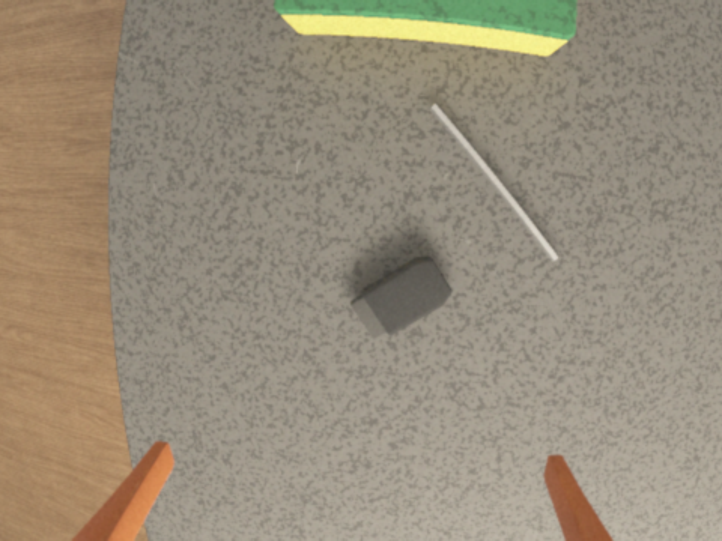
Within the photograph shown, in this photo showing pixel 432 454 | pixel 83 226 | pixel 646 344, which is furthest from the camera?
pixel 83 226

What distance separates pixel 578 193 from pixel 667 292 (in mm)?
67

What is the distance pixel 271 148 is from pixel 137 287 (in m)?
0.10

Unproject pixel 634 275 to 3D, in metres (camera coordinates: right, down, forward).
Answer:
(0.125, 0.002, 0.203)

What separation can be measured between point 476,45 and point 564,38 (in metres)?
0.04

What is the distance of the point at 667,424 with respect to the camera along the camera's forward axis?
21.7 cm

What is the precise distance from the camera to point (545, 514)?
237 millimetres

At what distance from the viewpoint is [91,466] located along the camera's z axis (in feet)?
4.29

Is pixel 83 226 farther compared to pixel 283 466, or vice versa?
pixel 83 226

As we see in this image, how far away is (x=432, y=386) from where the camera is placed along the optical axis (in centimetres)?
22.6

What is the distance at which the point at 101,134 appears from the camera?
1.06 metres

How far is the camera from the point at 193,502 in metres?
0.26

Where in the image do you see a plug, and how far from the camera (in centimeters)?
[402,296], 20.9 centimeters

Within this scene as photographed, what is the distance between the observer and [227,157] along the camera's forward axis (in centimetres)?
21.3

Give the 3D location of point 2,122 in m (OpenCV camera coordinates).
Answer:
(-1.013, -0.408, 1.091)

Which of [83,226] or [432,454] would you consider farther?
[83,226]

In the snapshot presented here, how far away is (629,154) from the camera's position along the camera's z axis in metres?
0.19

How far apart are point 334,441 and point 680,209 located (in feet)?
0.67
